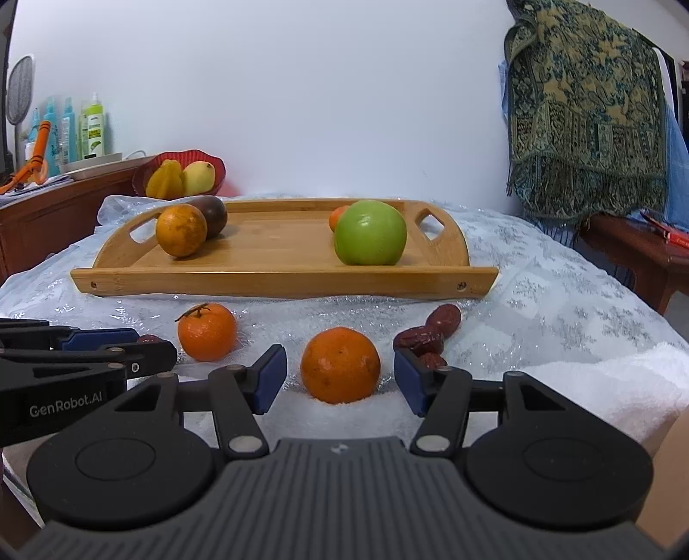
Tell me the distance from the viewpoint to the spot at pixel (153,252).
~316 mm
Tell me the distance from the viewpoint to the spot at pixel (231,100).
~698 mm
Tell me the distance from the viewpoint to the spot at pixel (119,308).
~223 mm
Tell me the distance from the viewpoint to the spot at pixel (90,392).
~85 mm
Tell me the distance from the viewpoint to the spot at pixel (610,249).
~502 mm
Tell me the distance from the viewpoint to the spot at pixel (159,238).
~276 mm
